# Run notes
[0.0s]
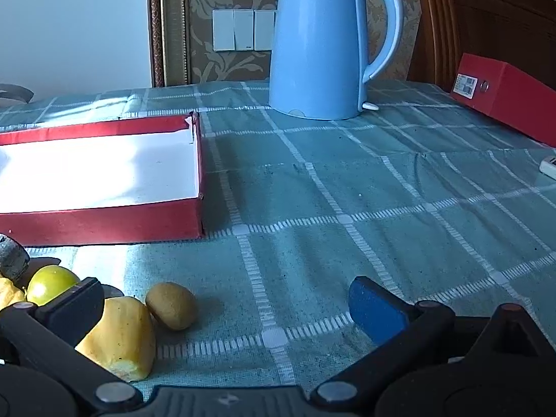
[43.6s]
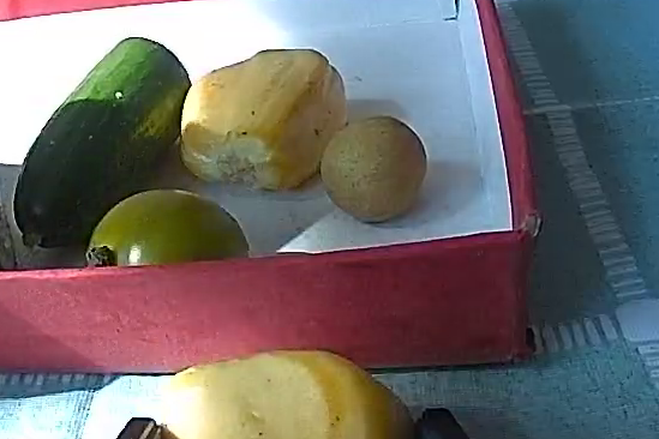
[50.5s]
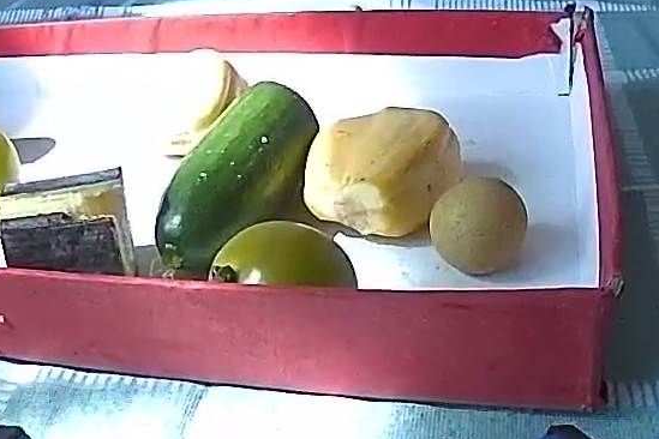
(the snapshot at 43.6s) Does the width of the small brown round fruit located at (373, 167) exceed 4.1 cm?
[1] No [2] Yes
1
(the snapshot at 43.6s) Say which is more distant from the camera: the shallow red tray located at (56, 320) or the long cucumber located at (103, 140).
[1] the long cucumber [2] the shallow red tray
1
